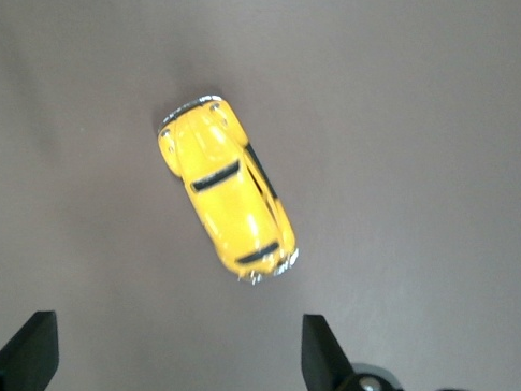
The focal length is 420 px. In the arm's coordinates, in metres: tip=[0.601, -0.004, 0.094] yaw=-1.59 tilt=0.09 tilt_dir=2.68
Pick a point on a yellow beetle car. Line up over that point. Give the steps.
Yellow beetle car: at (204, 145)
Spot straight below the gripper: (198, 238)
Offset right in the picture ≈ 0.006 m
Offset up in the picture ≈ 0.061 m
Picture right, in the arm's axes = (cos(yaw), sin(yaw)) = (cos(-1.59), sin(-1.59)) = (-0.019, -1.000)
Picture up, in the arm's axes = (-sin(yaw), cos(yaw)) = (1.000, -0.019)
Move = offset right · picture right + offset up · picture up = 0.006 · (-0.019, -1.000) + 0.061 · (1.000, -0.019) = (0.061, -0.007) m
Target = tip + move = (0.601, -0.004) + (0.061, -0.007) = (0.662, -0.011) m
Length of the move = √(0.061² + (-0.007)²) = 0.061 m
Already lined up (within 0.02 m)? 0.061 ≥ 0.02, so no
